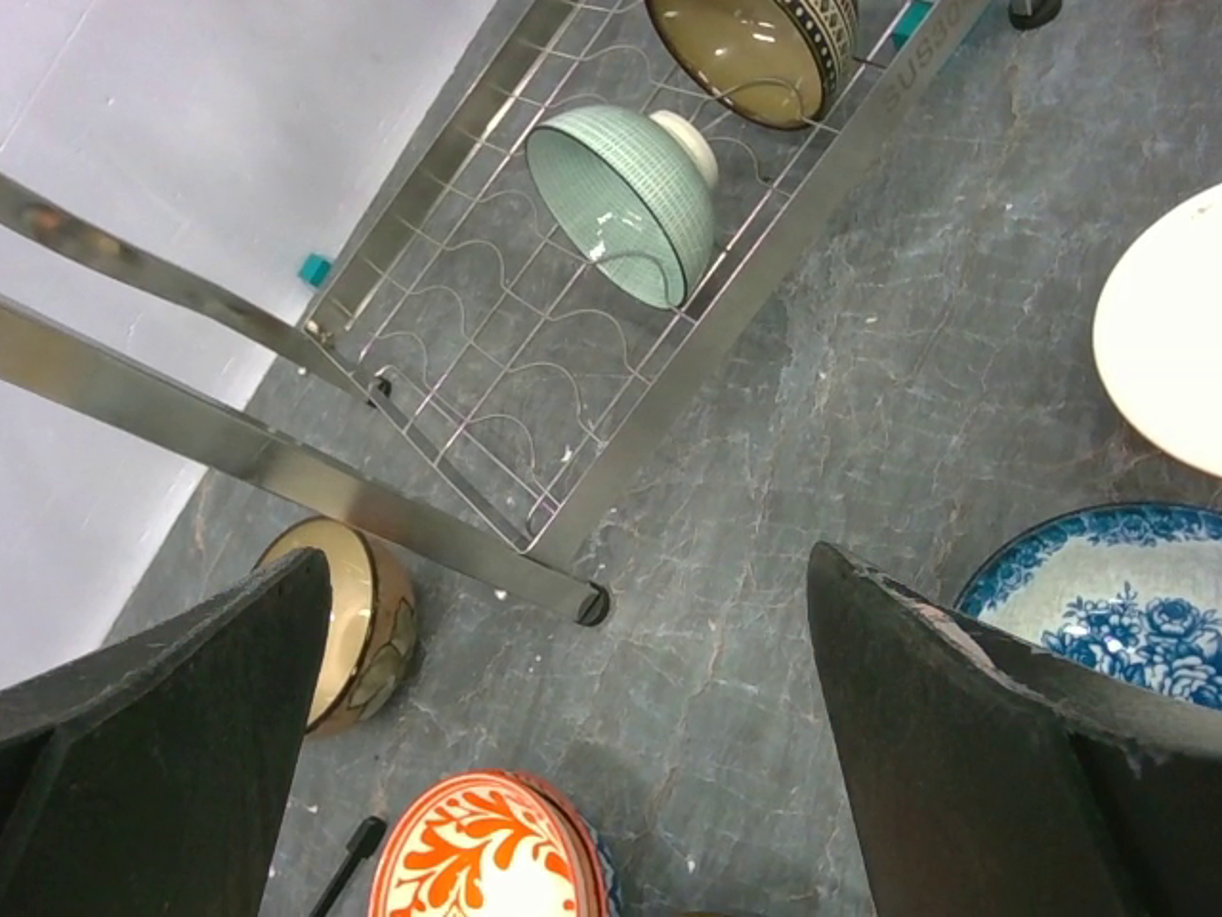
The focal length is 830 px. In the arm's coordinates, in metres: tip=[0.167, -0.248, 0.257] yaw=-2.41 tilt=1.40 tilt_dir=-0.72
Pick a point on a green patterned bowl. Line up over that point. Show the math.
Green patterned bowl: pixel (621, 163)
Spot straight below the gripper: (913, 739)
Error right in the image ≈ -0.045 m
Error up in the image ≈ 0.226 m
Image right, in the arm's axes = (cos(yaw), sin(yaw)) = (cos(-2.41), sin(-2.41)) = (-0.744, -0.668)
Image up, in the arm's axes = (-sin(yaw), cos(yaw)) = (0.668, -0.744)
Move = error right × image right + error up × image up = -0.045 × (-0.744, -0.668) + 0.226 × (0.668, -0.744) = (0.184, -0.138) m
Goal = tip + move = (0.167, -0.248) + (0.184, -0.138) = (0.351, -0.386) m
Length of the move = √(0.184² + (-0.138)²) = 0.230 m
Already lined up (within 0.02 m)? 0.230 ≥ 0.02, so no
